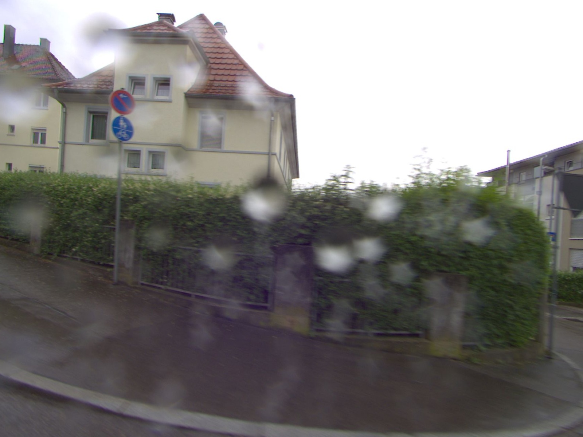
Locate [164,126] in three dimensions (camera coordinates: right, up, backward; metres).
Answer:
(-4.76, 3.30, -13.43)

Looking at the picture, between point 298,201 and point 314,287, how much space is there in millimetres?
1192

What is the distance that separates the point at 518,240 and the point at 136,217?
625 cm

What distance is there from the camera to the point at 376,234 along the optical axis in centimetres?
492

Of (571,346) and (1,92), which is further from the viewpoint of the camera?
(1,92)

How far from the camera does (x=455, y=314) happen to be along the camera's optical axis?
5019mm

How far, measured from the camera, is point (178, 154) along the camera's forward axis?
13379 mm

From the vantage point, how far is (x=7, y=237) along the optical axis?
884cm

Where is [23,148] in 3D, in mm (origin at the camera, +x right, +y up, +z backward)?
(-20223, 5127, -26574)

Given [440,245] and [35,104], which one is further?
[35,104]

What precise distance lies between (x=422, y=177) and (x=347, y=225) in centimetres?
150

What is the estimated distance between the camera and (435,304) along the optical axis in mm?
4969

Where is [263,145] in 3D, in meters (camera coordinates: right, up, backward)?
(-1.08, 2.72, -13.93)

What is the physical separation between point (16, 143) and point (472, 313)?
32.3 m

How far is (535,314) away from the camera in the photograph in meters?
6.26

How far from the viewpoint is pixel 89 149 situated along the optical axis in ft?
46.4

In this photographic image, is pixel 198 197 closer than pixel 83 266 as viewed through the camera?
Yes

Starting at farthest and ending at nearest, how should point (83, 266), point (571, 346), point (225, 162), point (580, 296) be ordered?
1. point (580, 296)
2. point (225, 162)
3. point (571, 346)
4. point (83, 266)

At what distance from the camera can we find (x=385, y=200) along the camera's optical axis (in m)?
5.28

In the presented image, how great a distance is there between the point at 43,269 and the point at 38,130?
26.1m

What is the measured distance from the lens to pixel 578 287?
53.7 feet

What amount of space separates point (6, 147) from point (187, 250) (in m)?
29.5

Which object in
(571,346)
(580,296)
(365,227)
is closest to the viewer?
(365,227)
